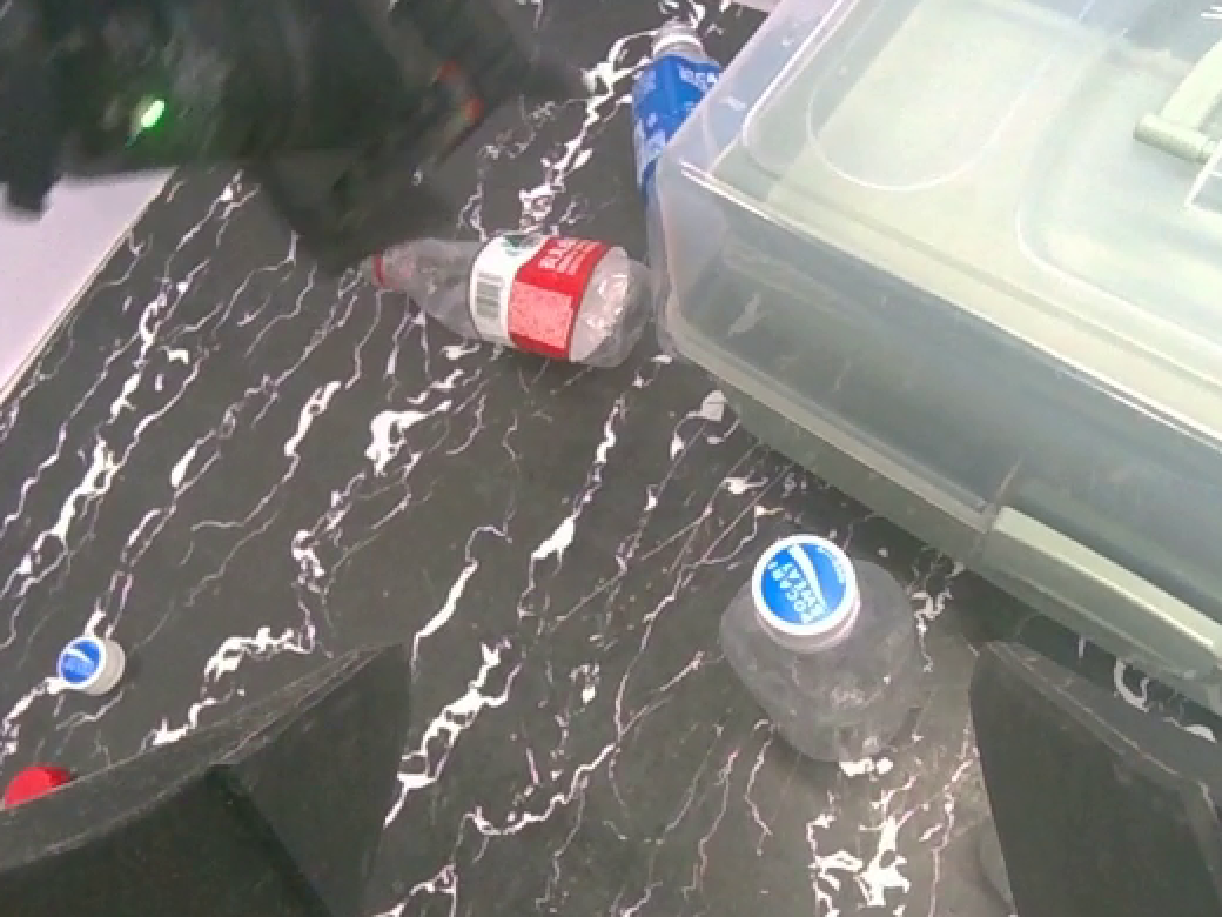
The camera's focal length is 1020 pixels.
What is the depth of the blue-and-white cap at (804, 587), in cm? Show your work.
Actual size ≈ 3.2 cm
Opposite edges: (794, 536), (816, 644)
Size in the image = √((816 − 794)² + (644 − 536)²) = 110 px
Depth = focal length × actual size ÷ size in the image = 1020 × 3.2 ÷ 110 = 29.7 cm
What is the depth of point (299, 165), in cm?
35.9
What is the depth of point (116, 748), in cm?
54.8
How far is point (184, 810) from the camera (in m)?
0.086
